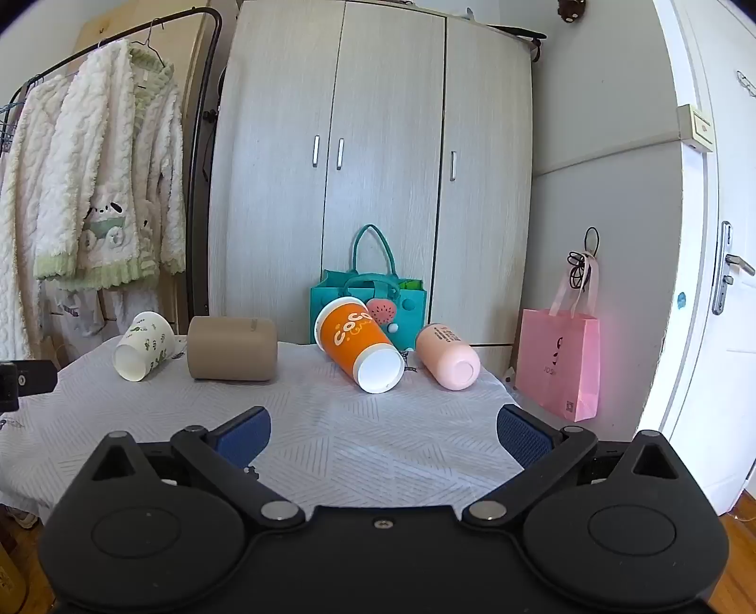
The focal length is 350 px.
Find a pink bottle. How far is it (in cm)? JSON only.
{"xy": [447, 357], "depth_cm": 41.9}
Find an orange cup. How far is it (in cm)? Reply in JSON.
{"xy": [347, 333], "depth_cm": 43.1}
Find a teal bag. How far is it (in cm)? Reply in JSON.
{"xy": [395, 301], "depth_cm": 88.9}
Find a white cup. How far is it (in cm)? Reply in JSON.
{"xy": [148, 342], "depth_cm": 36.4}
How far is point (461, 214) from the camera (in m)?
1.08
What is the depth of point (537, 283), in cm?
113.9
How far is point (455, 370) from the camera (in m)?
0.42
